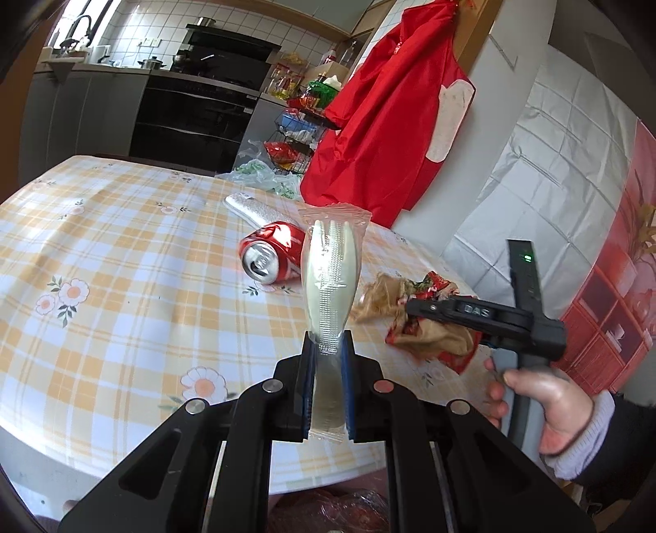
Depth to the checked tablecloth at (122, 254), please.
About 9.1 inches

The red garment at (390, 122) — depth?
About 22.0 inches

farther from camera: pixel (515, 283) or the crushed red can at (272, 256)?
The crushed red can at (272, 256)

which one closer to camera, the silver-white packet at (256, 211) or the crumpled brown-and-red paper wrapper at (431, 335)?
The crumpled brown-and-red paper wrapper

